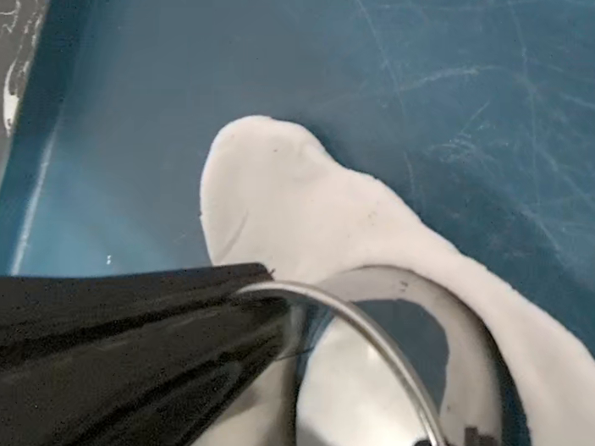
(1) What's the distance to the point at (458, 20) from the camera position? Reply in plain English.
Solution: About 4.7 in from the camera.
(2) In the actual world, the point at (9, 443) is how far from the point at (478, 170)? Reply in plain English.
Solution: 3.5 in or so.
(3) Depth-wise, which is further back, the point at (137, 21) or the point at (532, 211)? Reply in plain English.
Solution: The point at (137, 21).
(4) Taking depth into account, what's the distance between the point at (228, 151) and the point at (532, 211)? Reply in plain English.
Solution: About 3.6 in apart.
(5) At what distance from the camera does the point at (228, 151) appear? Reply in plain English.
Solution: It's about 6.8 in away.
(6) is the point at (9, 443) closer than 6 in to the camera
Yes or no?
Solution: Yes
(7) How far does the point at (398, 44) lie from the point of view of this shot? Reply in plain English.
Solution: 5.2 in from the camera.
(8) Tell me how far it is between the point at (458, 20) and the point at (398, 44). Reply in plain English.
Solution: That's roughly 0.7 in.
